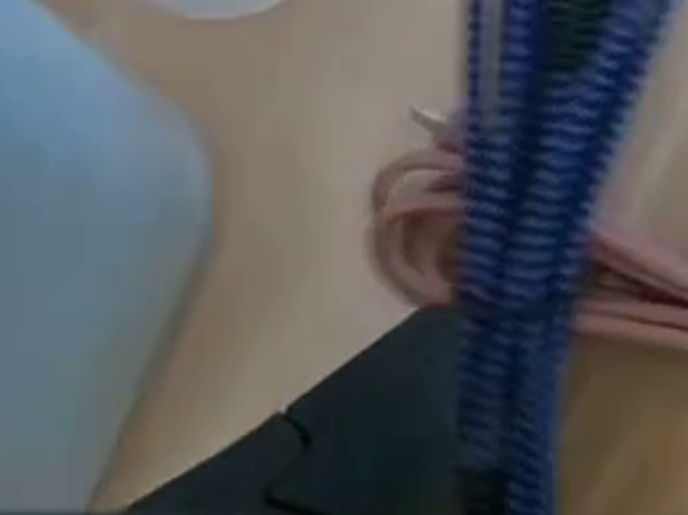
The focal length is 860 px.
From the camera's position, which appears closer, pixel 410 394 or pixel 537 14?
pixel 410 394

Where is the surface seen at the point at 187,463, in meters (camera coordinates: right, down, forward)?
(-0.026, 0.036, 0.162)

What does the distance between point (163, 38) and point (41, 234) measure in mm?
65

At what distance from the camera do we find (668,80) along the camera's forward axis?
0.14 m

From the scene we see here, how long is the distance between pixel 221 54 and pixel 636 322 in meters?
0.09

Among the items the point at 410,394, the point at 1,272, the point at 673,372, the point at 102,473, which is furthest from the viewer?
the point at 102,473

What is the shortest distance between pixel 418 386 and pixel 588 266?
6.5 centimetres

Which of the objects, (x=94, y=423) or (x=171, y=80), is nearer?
(x=94, y=423)

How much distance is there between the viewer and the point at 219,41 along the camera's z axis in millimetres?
165

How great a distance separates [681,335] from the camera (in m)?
0.13

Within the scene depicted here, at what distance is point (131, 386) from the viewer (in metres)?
0.15

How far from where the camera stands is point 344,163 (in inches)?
6.18

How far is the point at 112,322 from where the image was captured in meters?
0.14

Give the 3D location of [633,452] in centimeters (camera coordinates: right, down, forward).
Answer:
(4.8, 3.3, 13.9)

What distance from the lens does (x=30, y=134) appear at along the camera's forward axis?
109 millimetres

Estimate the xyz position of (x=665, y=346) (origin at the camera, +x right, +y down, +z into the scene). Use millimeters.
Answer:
(52, 15, 134)

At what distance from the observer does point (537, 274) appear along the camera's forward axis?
118 millimetres

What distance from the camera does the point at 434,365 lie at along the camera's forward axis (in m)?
0.09

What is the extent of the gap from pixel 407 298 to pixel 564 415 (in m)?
0.03

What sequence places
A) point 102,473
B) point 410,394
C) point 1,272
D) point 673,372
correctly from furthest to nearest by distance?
point 102,473 → point 673,372 → point 1,272 → point 410,394
